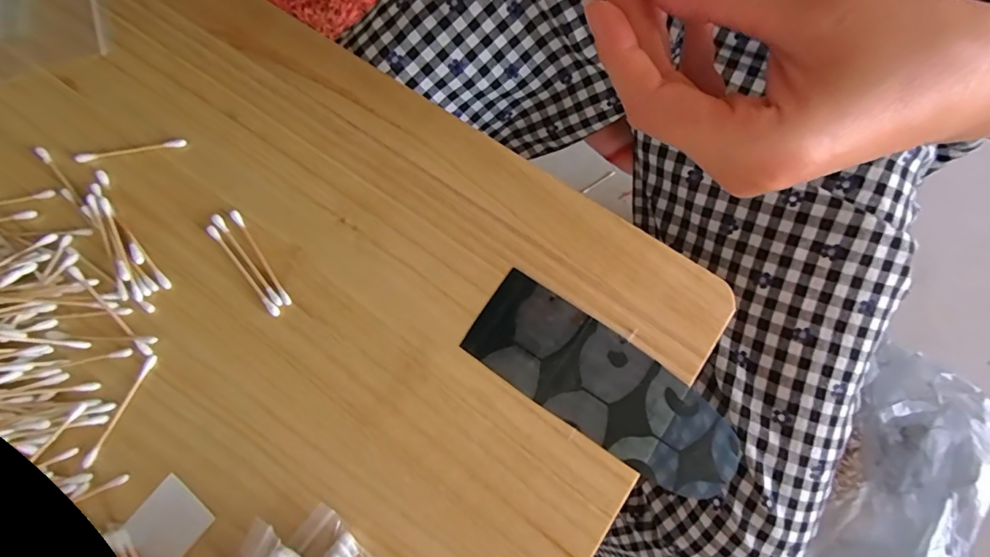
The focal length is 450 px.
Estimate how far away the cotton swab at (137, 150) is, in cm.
29.9
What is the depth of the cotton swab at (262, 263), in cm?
28.5
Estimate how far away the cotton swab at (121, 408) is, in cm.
26.8
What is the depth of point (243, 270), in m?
0.280
